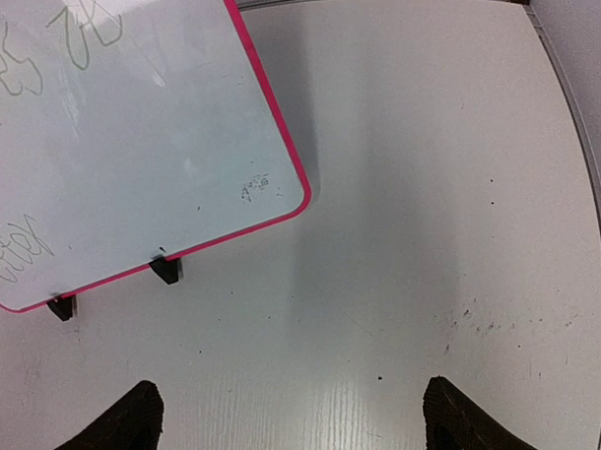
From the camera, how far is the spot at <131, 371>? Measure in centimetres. It's roughly 29.5 centimetres from the lens.
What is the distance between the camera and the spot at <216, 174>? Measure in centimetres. Approximately 24.2 centimetres.
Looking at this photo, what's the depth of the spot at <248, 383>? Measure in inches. I'd say 10.7 inches.
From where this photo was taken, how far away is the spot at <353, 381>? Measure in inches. About 10.2 inches.
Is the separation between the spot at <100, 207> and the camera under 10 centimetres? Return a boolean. false
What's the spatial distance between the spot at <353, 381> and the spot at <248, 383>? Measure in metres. It's about 0.091 metres.
